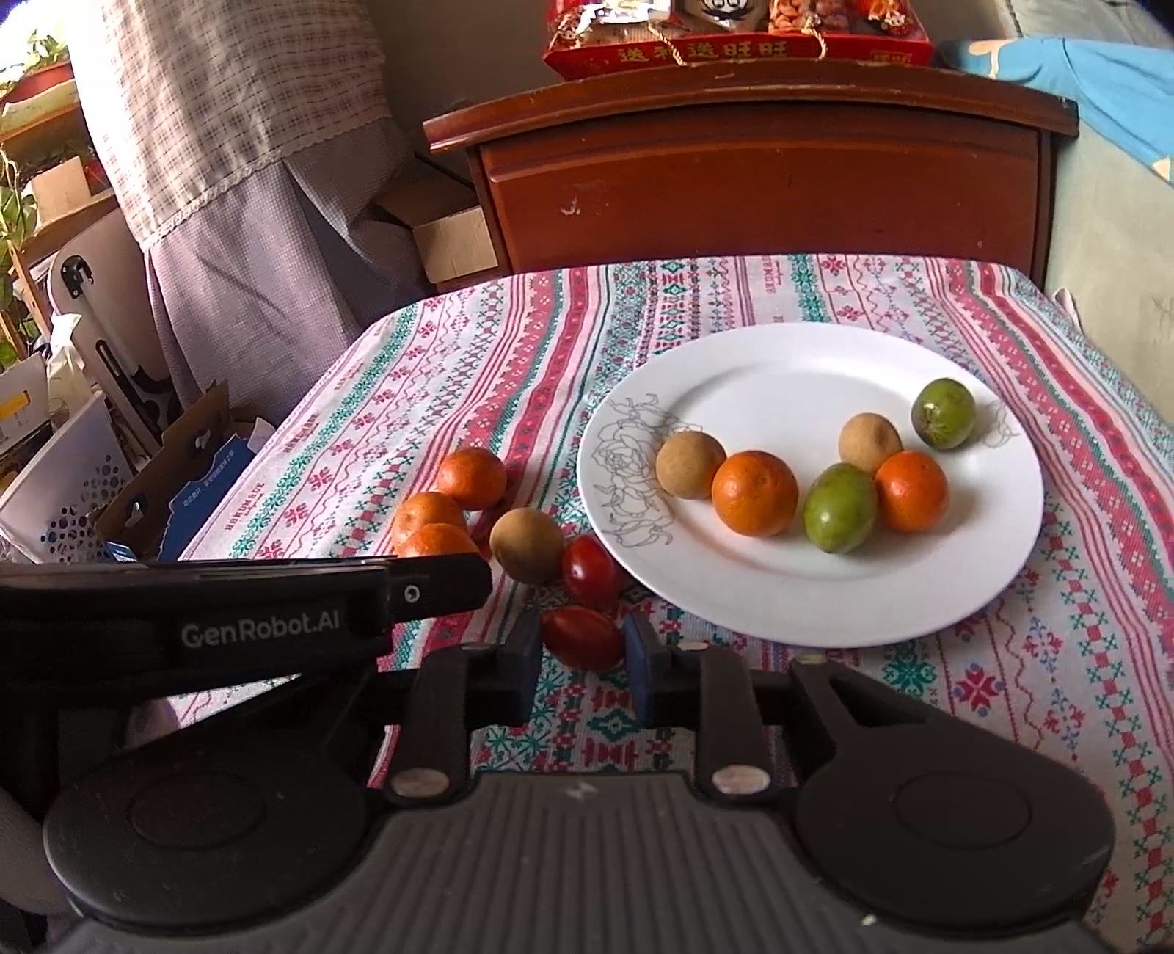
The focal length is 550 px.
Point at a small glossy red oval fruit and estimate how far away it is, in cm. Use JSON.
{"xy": [580, 637], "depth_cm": 13.6}
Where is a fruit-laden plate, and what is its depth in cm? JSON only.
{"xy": [780, 389], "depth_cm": 25.9}
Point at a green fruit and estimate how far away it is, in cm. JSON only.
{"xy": [841, 501], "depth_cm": 16.7}
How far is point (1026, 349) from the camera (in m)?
0.242
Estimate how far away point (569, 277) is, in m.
0.384
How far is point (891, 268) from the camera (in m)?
0.324
